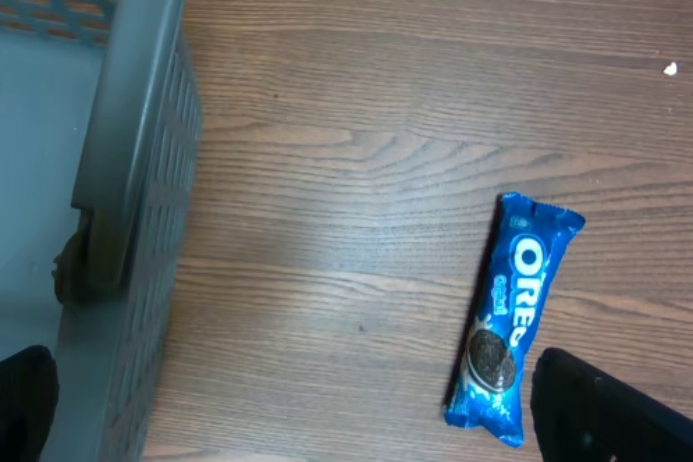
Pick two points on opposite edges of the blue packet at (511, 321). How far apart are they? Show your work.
Real size ~ 18.6 cm
Endpoints: (482, 424), (544, 205)
Size in the image = sqrt((544 - 482)**2 + (424 - 205)**2) = 228 px
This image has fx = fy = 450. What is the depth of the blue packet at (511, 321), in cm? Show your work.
Distance = focal length * real size / size in the image = 450 * 18.6 / 228 = 36.7 cm
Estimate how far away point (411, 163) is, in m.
0.398
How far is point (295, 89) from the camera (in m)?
0.398
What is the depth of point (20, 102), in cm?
38.7
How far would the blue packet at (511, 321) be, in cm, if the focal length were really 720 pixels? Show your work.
Distance = focal length * real size / size in the image = 720 * 18.6 / 228 = 58.7 cm
